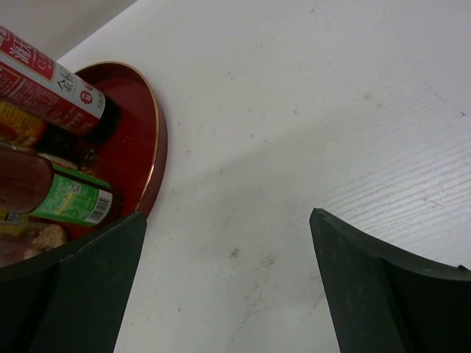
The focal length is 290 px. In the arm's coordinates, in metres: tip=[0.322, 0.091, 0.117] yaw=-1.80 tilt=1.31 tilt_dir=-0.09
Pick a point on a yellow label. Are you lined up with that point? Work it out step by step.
Yellow label: pixel (22, 129)
Going straight down, the gripper lands at: (287, 245)
Error right in the picture ≈ -0.286 m
Error up in the picture ≈ 0.149 m
Picture right, in the arm's axes = (cos(yaw), sin(yaw)) = (cos(-1.80), sin(-1.80)) = (-0.227, -0.974)
Picture up, in the arm's axes = (-sin(yaw), cos(yaw)) = (0.974, -0.227)
Move = error right · picture right + error up · picture up = -0.286 · (-0.227, -0.974) + 0.149 · (0.974, -0.227) = (0.210, 0.245) m
Goal = tip + move = (0.322, 0.091) + (0.210, 0.245) = (0.532, 0.336) m
Length of the move = √(0.210² + 0.245²) = 0.323 m
Lined up (within 0.02 m)? 0.323 ≥ 0.02, so no
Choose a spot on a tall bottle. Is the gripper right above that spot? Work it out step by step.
Tall bottle: pixel (41, 87)
Going straight down, the gripper lands at: (287, 245)
Error right in the picture ≈ -0.202 m
Error up in the picture ≈ 0.154 m
Picture right, in the arm's axes = (cos(yaw), sin(yaw)) = (cos(-1.80), sin(-1.80)) = (-0.227, -0.974)
Picture up, in the arm's axes = (-sin(yaw), cos(yaw)) = (0.974, -0.227)
Move = error right · picture right + error up · picture up = -0.202 · (-0.227, -0.974) + 0.154 · (0.974, -0.227) = (0.196, 0.162) m
Goal = tip + move = (0.322, 0.091) + (0.196, 0.162) = (0.518, 0.253) m
Length of the move = √(0.196² + 0.162²) = 0.254 m
Lined up (within 0.02 m)? 0.254 ≥ 0.02, so no
